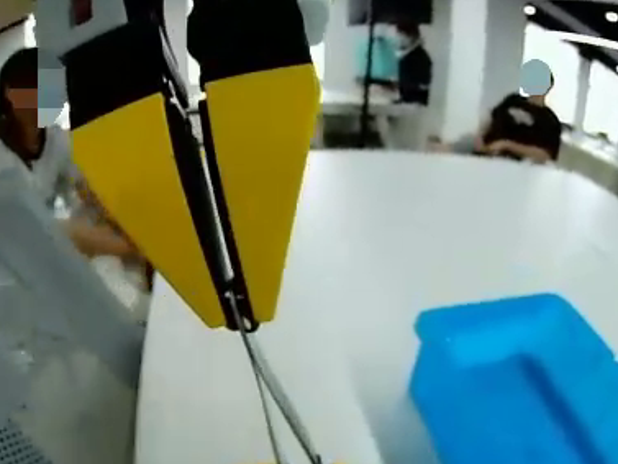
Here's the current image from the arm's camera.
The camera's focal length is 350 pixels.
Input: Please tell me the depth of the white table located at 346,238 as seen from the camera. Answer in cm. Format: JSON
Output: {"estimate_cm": 36.5}
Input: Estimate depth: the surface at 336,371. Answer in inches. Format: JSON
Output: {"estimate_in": 8.0}
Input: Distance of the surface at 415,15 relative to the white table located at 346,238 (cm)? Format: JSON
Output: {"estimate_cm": 166.0}
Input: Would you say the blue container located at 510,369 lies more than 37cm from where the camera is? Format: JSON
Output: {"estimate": false}
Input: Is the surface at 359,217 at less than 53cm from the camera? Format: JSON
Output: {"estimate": true}
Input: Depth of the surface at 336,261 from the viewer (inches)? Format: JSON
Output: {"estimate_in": 12.8}
